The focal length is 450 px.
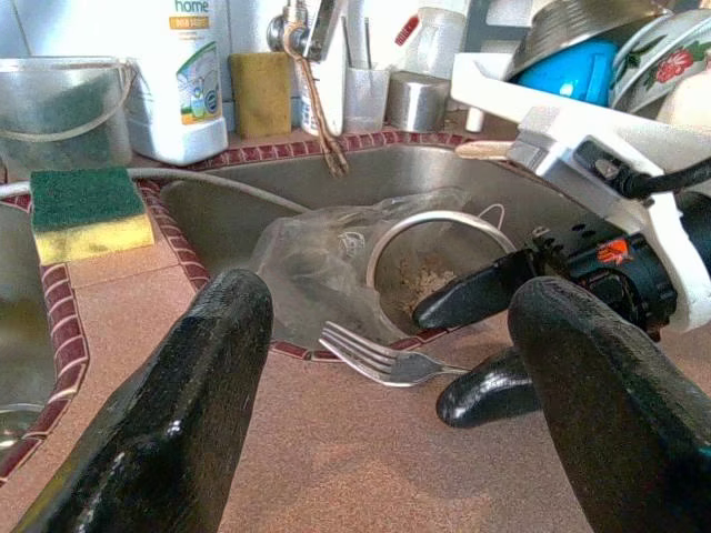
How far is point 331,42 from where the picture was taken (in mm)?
480

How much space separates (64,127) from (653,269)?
393mm

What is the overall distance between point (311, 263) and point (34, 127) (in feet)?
0.825

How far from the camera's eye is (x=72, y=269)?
271mm

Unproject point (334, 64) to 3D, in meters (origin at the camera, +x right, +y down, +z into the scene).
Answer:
(-0.029, -0.220, 0.493)

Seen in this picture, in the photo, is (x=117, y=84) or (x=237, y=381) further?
(x=117, y=84)

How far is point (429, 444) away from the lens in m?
0.184

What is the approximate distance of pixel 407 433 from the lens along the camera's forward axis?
7.39 inches

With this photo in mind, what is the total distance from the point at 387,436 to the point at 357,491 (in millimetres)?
27

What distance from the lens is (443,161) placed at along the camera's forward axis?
0.575 m

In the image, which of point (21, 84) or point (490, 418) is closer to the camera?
point (490, 418)

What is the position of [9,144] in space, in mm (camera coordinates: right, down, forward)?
(-264, -89, 333)

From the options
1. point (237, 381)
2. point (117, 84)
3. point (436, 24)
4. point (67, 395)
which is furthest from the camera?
point (436, 24)

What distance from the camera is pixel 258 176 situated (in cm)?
47.6

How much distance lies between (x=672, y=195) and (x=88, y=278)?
0.298 meters

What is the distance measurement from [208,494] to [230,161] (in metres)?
0.430

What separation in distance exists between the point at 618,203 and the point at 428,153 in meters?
0.417

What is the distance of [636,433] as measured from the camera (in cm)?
6.3

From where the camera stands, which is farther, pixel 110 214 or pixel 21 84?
pixel 21 84

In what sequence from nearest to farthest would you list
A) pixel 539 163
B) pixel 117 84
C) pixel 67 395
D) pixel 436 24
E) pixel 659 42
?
1. pixel 539 163
2. pixel 67 395
3. pixel 117 84
4. pixel 659 42
5. pixel 436 24

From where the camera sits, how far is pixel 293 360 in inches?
8.61

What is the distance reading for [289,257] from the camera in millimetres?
436

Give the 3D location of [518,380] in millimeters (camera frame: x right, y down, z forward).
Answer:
(60, 44, 170)
